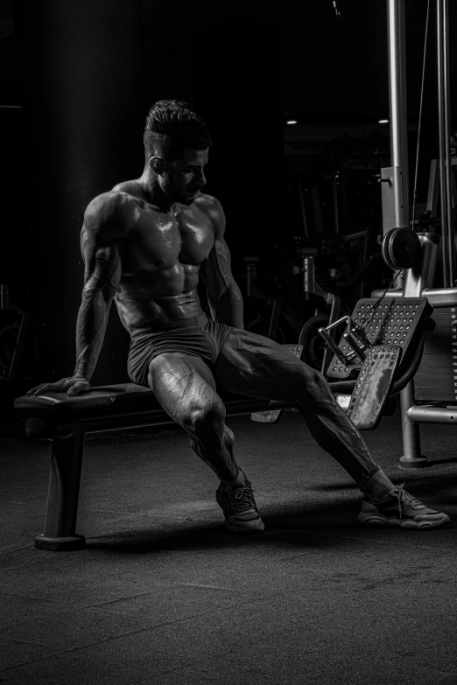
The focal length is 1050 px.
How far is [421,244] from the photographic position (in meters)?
4.54

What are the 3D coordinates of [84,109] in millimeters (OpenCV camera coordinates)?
(-821, -1327, 5957)

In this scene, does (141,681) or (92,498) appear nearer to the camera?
(141,681)

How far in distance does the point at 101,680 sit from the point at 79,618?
462mm

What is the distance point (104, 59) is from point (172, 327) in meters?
2.93

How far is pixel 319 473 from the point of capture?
4.62m

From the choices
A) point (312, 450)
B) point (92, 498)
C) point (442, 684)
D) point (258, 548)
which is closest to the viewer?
point (442, 684)

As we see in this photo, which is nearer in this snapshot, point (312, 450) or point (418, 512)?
point (418, 512)

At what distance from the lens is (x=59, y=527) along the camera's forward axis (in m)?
3.38

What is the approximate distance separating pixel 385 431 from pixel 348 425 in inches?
97.8

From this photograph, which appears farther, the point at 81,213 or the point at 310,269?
the point at 310,269

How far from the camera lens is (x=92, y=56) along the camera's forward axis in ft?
19.6

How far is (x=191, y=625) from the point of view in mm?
2455

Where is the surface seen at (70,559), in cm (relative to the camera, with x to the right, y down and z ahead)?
(-49, 67, 324)

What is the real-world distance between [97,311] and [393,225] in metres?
1.82

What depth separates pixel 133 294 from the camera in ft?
11.8

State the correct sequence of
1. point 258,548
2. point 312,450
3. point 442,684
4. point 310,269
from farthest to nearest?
point 310,269 > point 312,450 > point 258,548 > point 442,684

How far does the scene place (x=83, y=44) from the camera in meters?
5.95

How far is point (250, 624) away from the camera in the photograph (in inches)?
96.2

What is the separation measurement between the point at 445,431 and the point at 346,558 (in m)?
2.89

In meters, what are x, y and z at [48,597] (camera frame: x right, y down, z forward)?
(-0.48, 0.68, 2.79)

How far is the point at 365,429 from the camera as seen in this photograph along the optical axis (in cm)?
398

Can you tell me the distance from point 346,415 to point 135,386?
2.35ft
